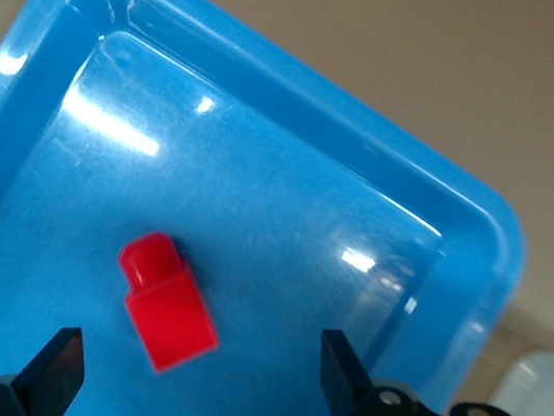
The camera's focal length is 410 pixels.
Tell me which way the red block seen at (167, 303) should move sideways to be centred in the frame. right
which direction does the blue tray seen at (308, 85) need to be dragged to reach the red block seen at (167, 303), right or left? left
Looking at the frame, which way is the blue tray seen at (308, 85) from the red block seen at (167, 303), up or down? up
